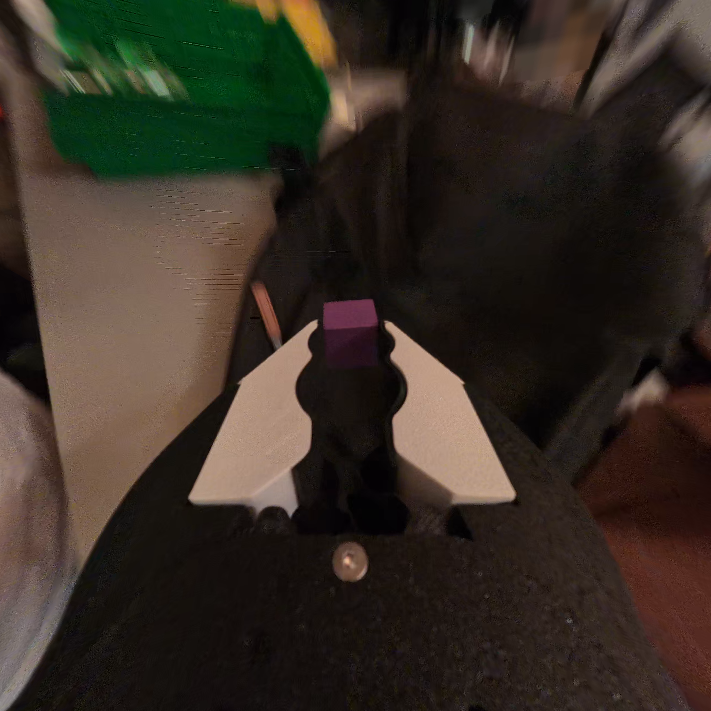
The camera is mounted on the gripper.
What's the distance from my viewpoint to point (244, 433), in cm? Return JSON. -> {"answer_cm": 7.8}
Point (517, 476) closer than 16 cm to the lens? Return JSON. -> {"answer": true}
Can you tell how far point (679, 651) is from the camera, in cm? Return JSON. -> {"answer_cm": 24.9}
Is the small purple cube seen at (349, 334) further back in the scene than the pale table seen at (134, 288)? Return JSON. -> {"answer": false}
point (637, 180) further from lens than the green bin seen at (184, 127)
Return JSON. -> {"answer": false}
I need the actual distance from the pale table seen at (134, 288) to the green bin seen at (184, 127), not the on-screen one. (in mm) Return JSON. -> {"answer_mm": 184}
